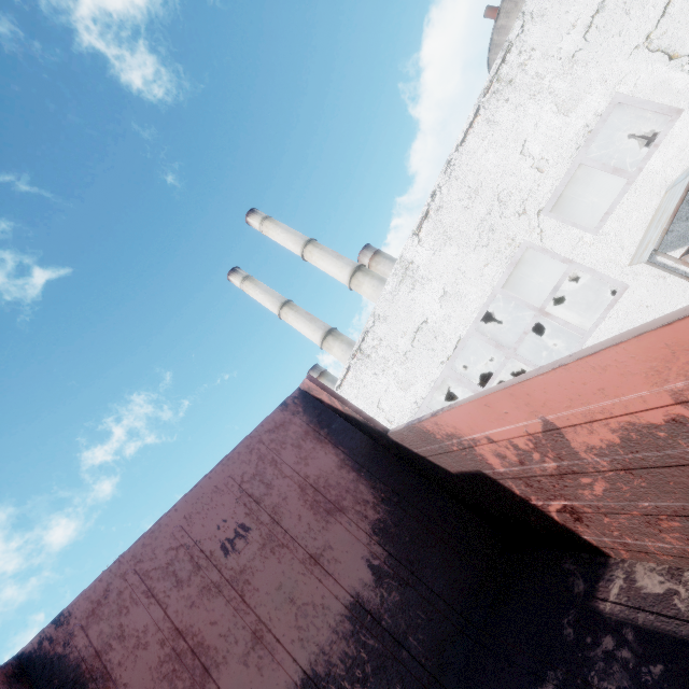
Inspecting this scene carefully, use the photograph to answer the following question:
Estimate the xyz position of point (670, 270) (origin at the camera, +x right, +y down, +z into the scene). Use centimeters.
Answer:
(693, -157, 733)

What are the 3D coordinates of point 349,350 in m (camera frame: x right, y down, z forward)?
(0.47, 0.58, 33.53)

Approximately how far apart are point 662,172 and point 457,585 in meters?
9.22

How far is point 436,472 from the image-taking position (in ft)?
10.1

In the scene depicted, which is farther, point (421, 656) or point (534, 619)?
point (421, 656)

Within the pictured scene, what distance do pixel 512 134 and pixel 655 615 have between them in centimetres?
969

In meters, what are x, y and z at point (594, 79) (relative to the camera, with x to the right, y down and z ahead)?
(5.51, -5.84, 7.59)

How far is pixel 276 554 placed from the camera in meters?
2.90

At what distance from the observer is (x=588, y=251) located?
806 cm

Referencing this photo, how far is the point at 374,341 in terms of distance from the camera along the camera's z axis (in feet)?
36.3

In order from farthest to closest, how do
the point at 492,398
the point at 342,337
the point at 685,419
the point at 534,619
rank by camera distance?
1. the point at 342,337
2. the point at 534,619
3. the point at 492,398
4. the point at 685,419

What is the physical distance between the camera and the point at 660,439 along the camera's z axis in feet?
4.95

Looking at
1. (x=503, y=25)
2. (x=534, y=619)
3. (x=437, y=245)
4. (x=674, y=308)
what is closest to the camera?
(x=534, y=619)

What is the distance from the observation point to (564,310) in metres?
15.3

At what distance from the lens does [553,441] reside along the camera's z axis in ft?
6.32

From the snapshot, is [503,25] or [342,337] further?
[503,25]

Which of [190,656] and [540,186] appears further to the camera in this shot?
[540,186]

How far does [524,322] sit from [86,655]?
27360 millimetres

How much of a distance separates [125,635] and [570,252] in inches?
395

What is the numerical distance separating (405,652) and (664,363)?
2594 millimetres

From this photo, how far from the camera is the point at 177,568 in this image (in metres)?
2.84

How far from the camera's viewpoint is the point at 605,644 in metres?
1.89

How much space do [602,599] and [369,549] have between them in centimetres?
160
